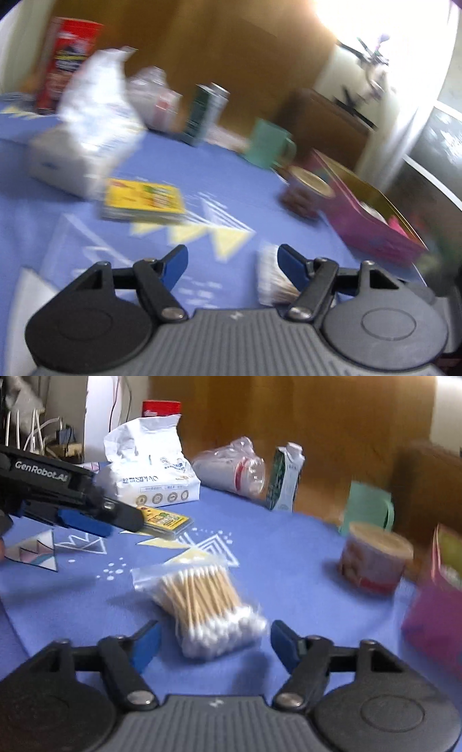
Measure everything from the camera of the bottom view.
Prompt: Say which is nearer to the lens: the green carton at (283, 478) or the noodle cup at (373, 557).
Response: the noodle cup

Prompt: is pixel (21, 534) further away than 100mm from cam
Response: yes

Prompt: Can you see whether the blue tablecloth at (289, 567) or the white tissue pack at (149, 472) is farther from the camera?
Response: the white tissue pack

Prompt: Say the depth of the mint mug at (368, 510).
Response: 365mm

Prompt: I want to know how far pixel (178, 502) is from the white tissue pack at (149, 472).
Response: 70mm

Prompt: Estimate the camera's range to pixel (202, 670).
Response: 135mm

